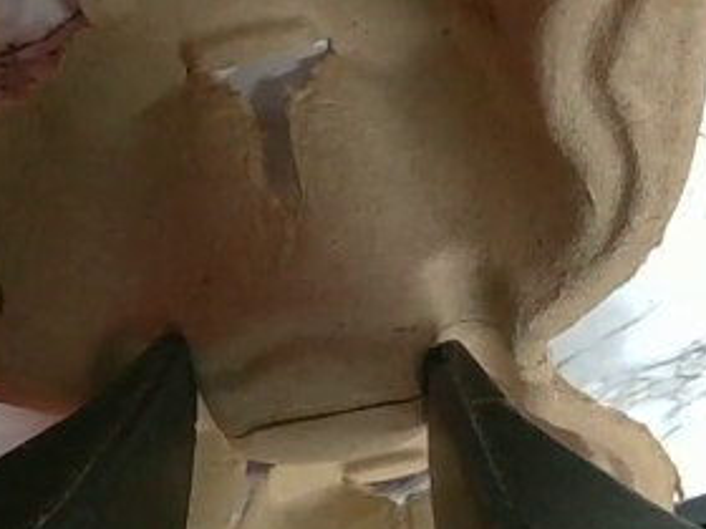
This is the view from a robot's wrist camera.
With the point at 6,464 as zero, what's the depth of the point at 477,331? Answer in cm. Leave out the unit.
Answer: 4.2
With the point at 122,424 as zero, what's the depth of the point at 16,21? Answer in cm. Leave out the unit.
Answer: 3.7
From where this photo was taken, how far away is the point at 495,94? Answer in cm. Leave out the unit.
Answer: 13.0
From the camera, how far is the point at 349,401? Answer in cm. Leave out the unit.
Answer: 14.2
Any idea how far the point at 16,21 is from the point at 6,464? Answer in cm. Leave out the unit.
Answer: 7.3
depth from camera for the point at 197,79
Answer in cm. Leave out the unit.
Answer: 14.1
Tell me the distance between the point at 197,79 and the point at 495,94. Answer in cm. Leave out the unit.
Answer: 4.3
